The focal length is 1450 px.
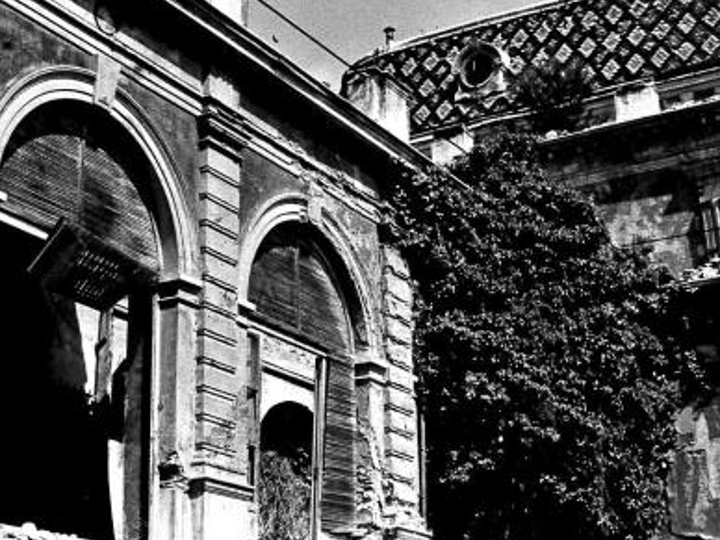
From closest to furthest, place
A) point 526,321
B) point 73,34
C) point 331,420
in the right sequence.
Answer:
point 73,34 → point 331,420 → point 526,321

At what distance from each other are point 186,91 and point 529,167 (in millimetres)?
7429

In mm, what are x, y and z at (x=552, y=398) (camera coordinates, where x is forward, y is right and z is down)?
(18185, 2424, 1616)

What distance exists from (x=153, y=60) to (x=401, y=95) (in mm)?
4973

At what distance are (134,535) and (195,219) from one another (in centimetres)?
303

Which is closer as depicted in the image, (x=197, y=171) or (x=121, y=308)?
(x=197, y=171)

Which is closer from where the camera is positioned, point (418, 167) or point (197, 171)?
point (197, 171)

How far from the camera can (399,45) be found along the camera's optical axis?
31886 mm

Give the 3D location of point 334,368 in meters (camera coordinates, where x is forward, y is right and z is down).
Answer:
(15.98, -0.27, 1.08)

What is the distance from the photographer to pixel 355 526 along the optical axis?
1561 cm

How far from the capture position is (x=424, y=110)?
2992 cm

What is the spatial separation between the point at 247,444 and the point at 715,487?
9.09 m

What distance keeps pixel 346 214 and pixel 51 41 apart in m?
4.75

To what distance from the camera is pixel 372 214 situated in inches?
668

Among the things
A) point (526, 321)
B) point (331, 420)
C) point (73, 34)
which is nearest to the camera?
point (73, 34)

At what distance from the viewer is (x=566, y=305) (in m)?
19.5

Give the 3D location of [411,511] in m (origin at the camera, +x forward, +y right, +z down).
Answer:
(16.21, 0.57, 2.70)

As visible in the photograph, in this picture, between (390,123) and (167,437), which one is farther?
(390,123)

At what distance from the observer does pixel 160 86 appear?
540 inches

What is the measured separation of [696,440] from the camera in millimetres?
20756

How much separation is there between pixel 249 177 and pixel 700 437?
9119mm

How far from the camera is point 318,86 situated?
15.5 metres

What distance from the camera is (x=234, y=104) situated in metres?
14.6
